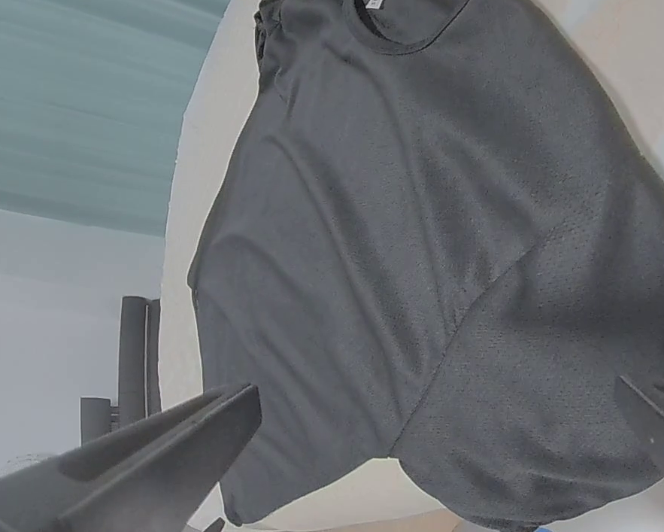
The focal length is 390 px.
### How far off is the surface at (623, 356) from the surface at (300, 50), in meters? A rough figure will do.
~0.36 meters.

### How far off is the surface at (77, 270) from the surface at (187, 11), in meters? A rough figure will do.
~1.71 meters.

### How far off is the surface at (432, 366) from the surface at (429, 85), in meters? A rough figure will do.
~0.14 meters.

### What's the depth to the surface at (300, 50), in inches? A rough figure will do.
~13 inches.

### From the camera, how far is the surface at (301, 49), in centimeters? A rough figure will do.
~34 centimeters.

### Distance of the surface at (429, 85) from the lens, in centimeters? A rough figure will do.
~19 centimeters.

